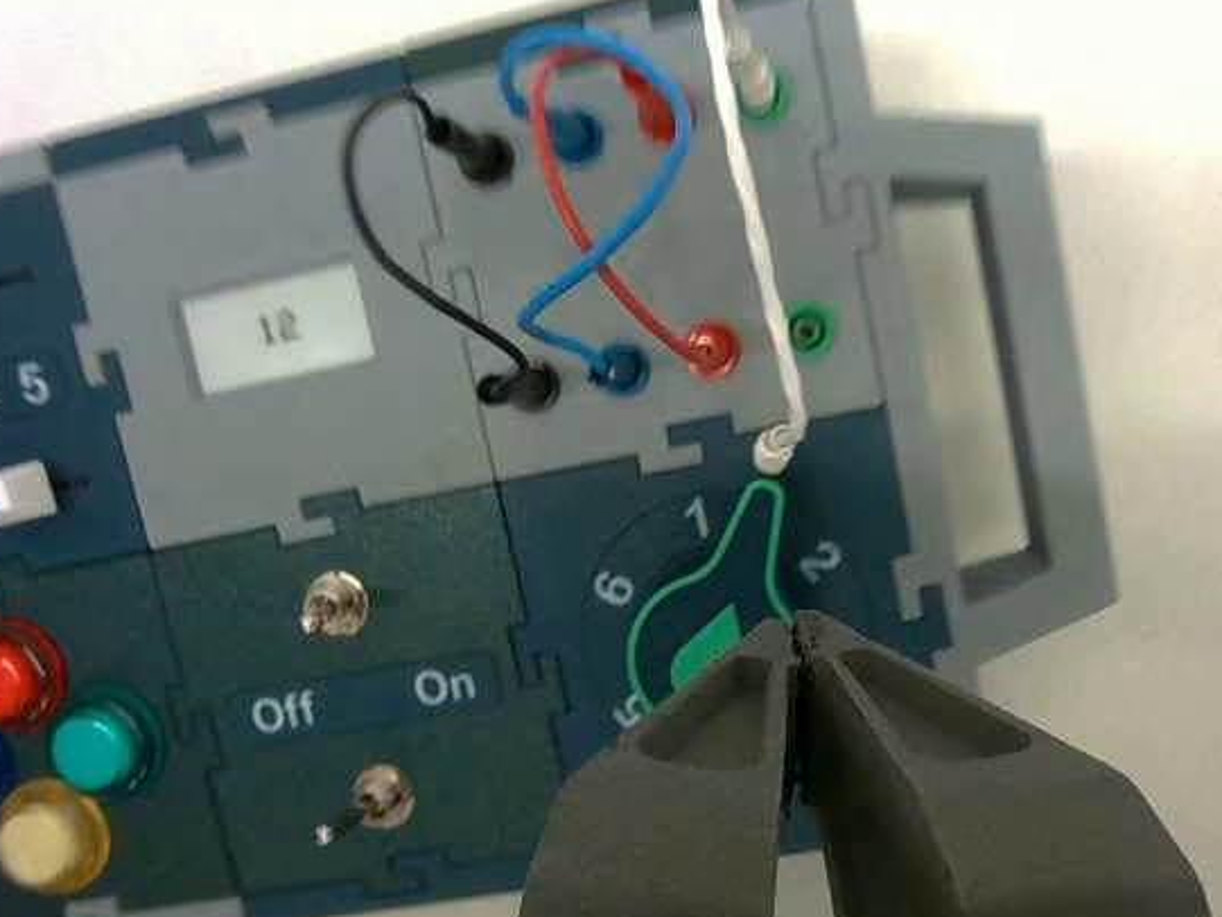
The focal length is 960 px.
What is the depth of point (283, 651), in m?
0.261
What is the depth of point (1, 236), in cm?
25.5
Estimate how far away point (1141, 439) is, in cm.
31.5
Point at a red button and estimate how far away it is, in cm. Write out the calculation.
Location: (7, 662)
Opposite edges: (7, 619), (7, 728)
Size in the image = 728 − 619 = 109 px
True size ≈ 3.0 cm
Distance from the camera = focal length × true size / size in the image = 960 × 3.0 / 109 = 26.4 cm
